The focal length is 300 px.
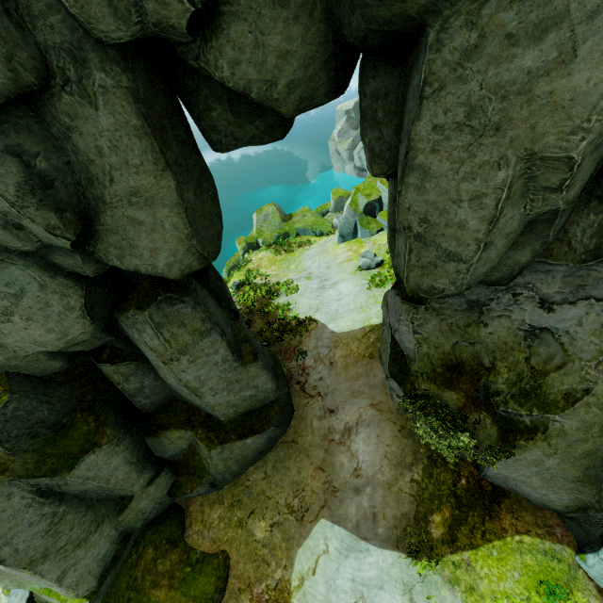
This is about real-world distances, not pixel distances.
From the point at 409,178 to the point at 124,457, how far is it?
33.6 ft

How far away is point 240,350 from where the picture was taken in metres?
9.62

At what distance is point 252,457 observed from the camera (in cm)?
1051

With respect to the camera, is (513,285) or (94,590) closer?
(513,285)

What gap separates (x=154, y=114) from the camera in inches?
174

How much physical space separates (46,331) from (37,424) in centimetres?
346

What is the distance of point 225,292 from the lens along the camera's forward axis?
31.8 ft

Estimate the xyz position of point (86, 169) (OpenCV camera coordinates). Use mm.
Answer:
(-3269, -2010, 4578)

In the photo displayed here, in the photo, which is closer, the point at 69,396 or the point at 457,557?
the point at 457,557

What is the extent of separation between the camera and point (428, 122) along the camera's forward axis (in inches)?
131

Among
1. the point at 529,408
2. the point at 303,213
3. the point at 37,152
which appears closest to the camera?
the point at 37,152

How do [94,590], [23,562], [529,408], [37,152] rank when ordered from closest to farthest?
[37,152]
[529,408]
[23,562]
[94,590]

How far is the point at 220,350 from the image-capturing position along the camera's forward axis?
28.6 feet

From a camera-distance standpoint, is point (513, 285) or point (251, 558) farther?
point (251, 558)

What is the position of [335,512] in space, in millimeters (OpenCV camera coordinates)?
(1056, 6466, 9258)

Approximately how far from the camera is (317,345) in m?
12.6

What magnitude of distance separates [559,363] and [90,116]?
867cm

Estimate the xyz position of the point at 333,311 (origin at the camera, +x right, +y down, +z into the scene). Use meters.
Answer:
(1.42, 0.45, 13.60)

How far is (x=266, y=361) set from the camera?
10.4 metres

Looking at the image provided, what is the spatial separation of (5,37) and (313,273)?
15699mm

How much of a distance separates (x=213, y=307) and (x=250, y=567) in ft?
25.3

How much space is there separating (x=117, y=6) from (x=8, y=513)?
33.7 feet

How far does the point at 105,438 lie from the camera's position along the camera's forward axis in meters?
8.41
